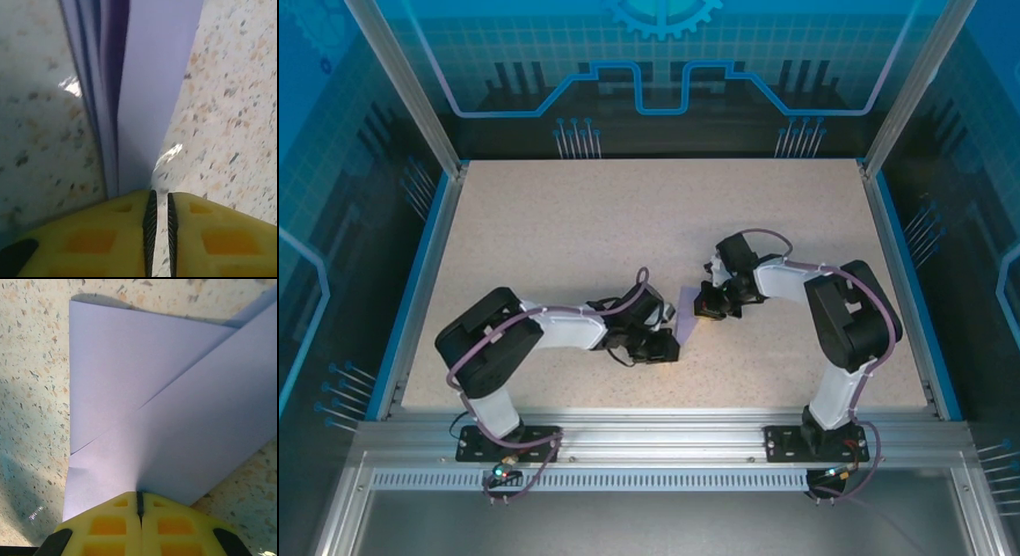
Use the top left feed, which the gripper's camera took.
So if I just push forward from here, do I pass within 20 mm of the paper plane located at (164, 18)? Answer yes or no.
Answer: No
